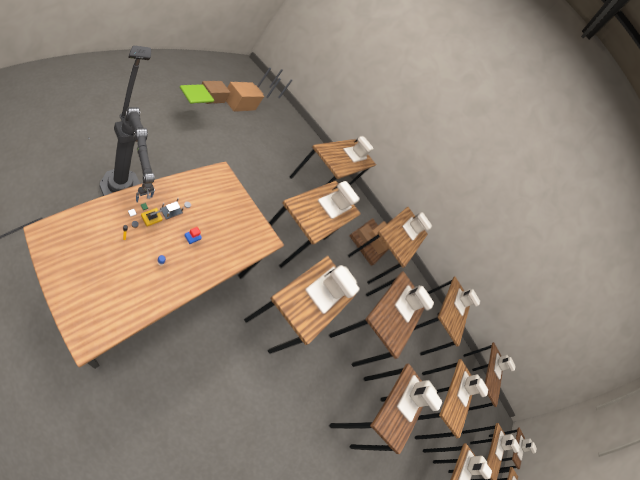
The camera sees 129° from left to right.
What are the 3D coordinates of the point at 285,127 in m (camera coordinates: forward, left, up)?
(4.972, 0.640, 2.086)

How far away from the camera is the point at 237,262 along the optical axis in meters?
2.12

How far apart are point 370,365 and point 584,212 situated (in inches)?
165.47

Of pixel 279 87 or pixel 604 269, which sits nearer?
pixel 604 269

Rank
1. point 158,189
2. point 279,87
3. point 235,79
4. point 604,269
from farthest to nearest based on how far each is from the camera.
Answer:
point 279,87 > point 235,79 > point 604,269 > point 158,189

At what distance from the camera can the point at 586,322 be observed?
11.704ft

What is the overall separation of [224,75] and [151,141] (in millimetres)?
2579

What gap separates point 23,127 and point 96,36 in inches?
84.28

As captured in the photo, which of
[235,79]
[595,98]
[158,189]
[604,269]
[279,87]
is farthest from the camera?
[279,87]

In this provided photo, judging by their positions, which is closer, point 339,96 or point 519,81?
point 519,81

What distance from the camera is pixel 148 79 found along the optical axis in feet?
11.30

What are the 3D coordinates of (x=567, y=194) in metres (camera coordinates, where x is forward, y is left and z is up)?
(3.305, -3.967, 0.729)

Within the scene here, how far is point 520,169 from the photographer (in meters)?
3.67

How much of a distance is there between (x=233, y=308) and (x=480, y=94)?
463.8cm

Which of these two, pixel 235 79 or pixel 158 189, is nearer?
pixel 158 189

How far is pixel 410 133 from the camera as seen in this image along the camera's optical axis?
454.2 centimetres

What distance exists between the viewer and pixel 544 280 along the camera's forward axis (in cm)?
395.3

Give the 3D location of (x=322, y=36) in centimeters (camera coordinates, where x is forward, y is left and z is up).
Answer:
(463.8, -4.9, 402.9)

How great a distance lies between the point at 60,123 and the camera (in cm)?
223.3

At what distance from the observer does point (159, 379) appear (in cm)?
195.5

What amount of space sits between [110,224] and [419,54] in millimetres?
4895

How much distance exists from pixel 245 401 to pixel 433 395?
5.913ft

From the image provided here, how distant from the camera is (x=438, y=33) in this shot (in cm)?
353.4
